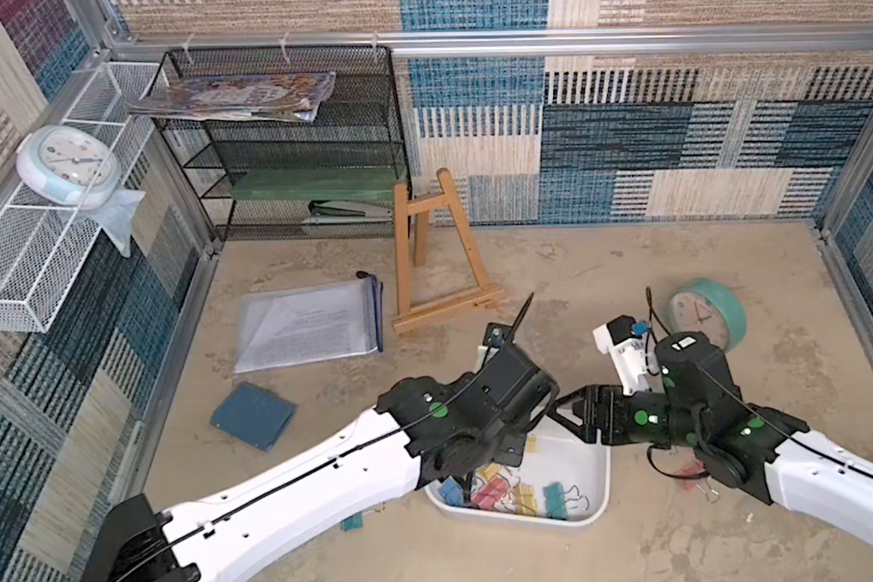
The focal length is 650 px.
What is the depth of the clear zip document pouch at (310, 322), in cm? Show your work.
Edge pixels: (238, 334), (382, 311)
True size: about 24.3 cm
Apparent size = sqrt((382 - 238)^2 + (334 - 311)^2) = 146 px
Distance = focal length * true size / apparent size = 650 * 24.3 / 146 = 108.2 cm
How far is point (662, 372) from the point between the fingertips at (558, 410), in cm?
18.6
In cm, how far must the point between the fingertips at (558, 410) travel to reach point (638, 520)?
21.0
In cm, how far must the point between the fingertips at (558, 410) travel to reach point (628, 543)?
21.7
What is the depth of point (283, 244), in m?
1.218
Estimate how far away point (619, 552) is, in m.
0.858
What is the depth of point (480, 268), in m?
1.051
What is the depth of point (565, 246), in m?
1.203
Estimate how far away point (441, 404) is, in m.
0.546
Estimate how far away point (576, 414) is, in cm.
82.8
